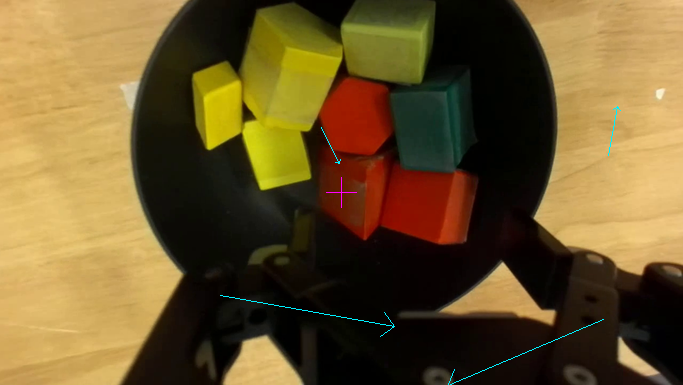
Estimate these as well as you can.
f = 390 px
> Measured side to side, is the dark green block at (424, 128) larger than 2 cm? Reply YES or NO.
YES.
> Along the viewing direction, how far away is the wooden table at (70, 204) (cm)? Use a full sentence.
The estimated depth of the wooden table at (70, 204) from the camera is 22.2 cm.
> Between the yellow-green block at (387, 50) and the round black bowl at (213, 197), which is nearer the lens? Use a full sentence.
Between the round black bowl at (213, 197) and the yellow-green block at (387, 50), the lens is nearest to the yellow-green block.
